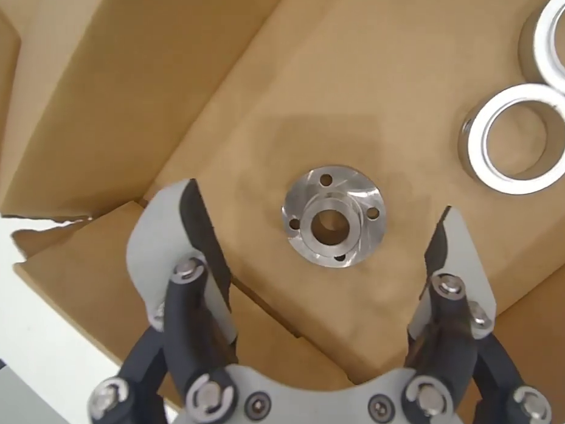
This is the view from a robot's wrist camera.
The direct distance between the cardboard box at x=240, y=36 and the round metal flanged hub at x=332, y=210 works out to 10 centimeters.
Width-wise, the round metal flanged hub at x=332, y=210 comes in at 5 centimeters.
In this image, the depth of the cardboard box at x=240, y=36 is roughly 14 centimeters.
